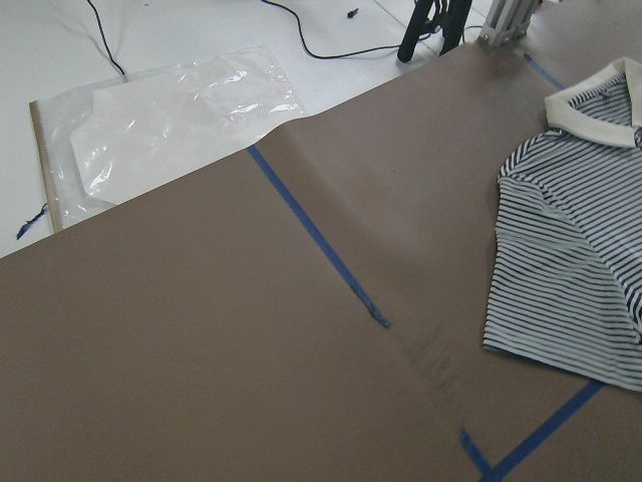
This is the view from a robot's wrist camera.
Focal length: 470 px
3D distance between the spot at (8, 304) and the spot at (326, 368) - 29.3 cm
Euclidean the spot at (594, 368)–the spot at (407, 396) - 17.6 cm
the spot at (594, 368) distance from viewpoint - 42.4 cm
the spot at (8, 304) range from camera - 42.0 cm
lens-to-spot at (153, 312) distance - 42.6 cm
